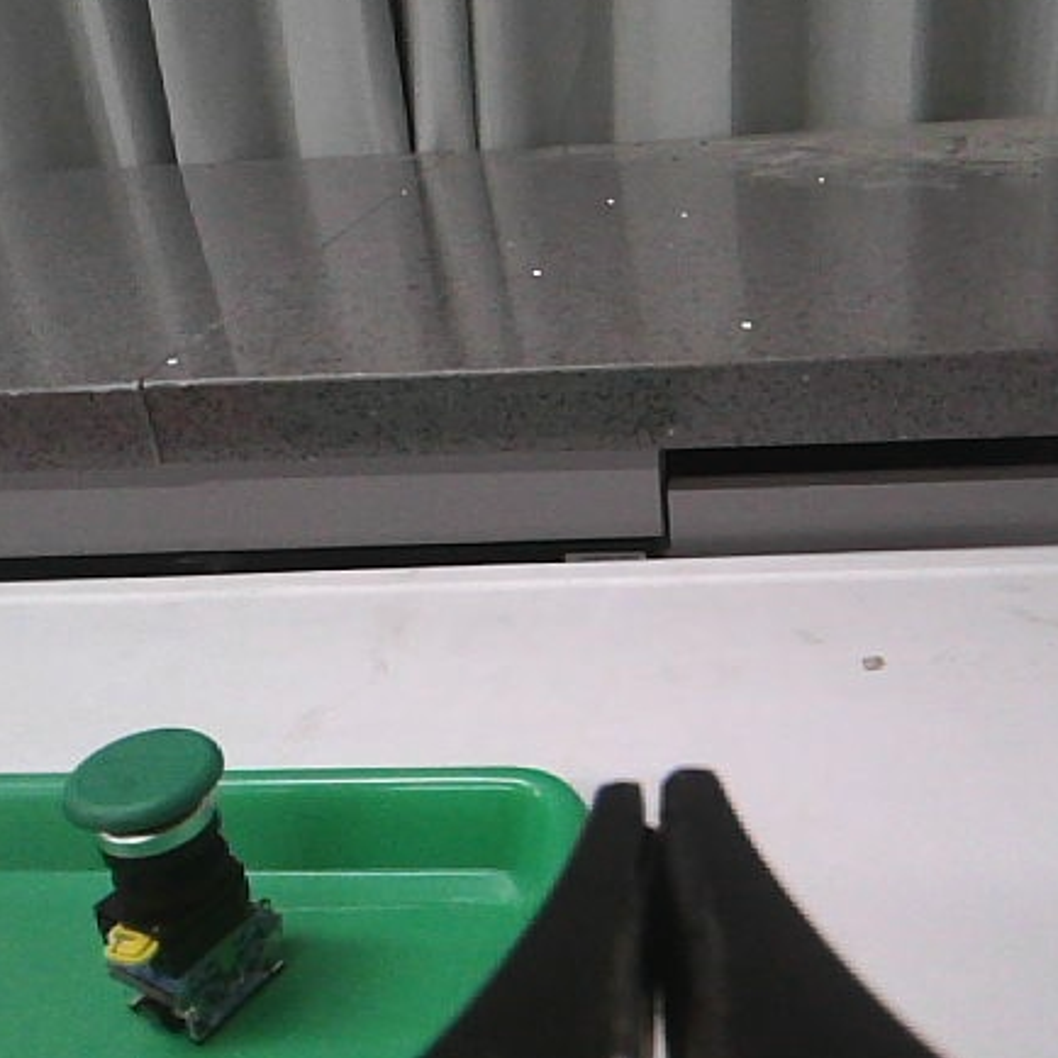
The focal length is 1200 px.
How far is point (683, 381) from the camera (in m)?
0.51
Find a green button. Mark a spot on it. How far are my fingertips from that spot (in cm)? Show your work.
Where the fingertips would meet: pixel (676, 869), depth ≈ 11.7 cm
Green button: pixel (147, 776), depth ≈ 30.3 cm
Forward = object depth - fingertip depth = 30.3 - 11.7 = 18.6 cm
Right of the fingertips ≈ -12.8 cm
Down from the fingertips ≈ 2.7 cm
Distance = √(forward² + right² + down²) = √(18.6² + (-12.8)² + 2.7²) = 22.7 cm
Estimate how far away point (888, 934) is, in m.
0.35
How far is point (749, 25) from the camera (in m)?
0.95
